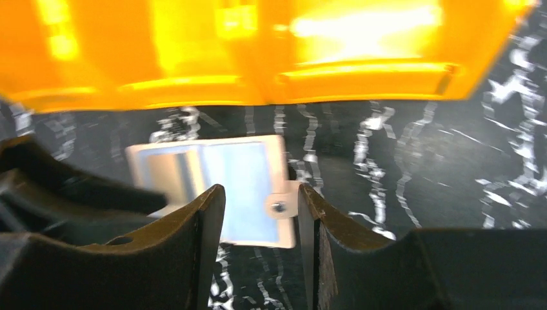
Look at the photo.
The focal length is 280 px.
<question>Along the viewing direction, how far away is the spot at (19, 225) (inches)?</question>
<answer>The depth is 6.2 inches.</answer>
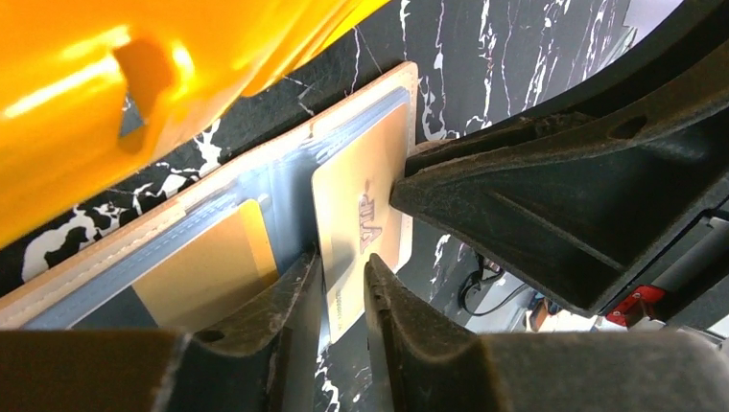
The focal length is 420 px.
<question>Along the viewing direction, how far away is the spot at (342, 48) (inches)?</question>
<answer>The depth is 4.9 inches.</answer>
